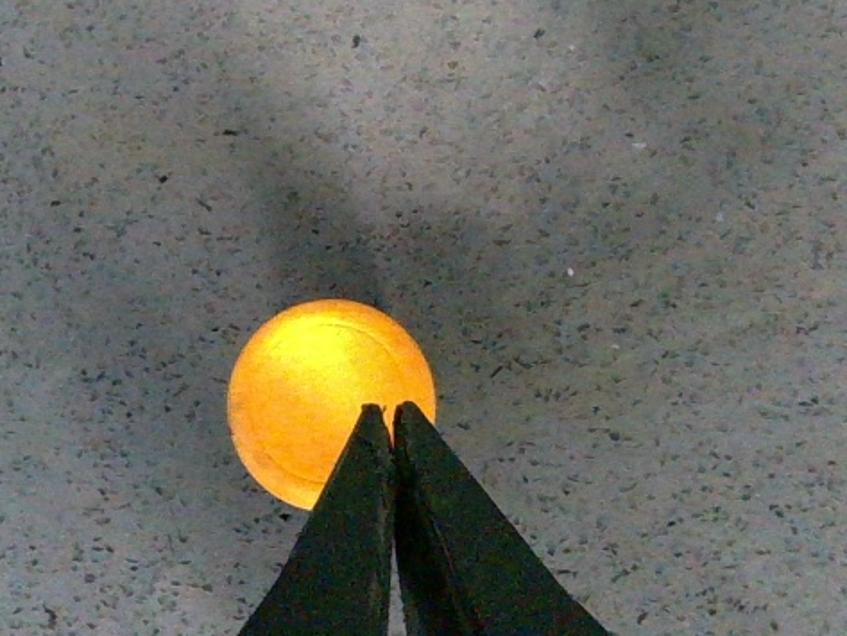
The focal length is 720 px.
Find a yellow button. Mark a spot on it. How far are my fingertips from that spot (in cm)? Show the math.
Where the fingertips would meet: at (389, 424), depth: about 10.0 cm
Yellow button: at (326, 359), depth: about 12.9 cm
Ahead = object depth - fingertip depth = 12.9 - 10.0 = 2.9 cm
Right of the fingertips: about -0.9 cm
Down from the fingertips: about -0.5 cm
Straight-line distance = sqrt(ahead^2 + right^2 + down^2) = sqrt(2.9^2 + (-0.9)^2 + (-0.5)^2) = 3.1 cm
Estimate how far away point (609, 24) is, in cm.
21.8
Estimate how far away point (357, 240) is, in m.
0.209
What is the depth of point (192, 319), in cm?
20.9
